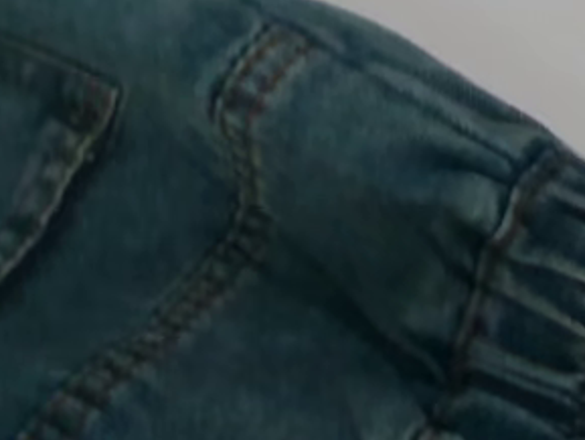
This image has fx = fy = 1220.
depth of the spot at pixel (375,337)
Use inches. 10.4
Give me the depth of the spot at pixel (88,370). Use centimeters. 25.5
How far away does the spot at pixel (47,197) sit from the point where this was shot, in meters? 0.270
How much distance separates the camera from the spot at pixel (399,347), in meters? 0.262
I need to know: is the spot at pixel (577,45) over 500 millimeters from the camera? No
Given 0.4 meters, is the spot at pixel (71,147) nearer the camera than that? Yes
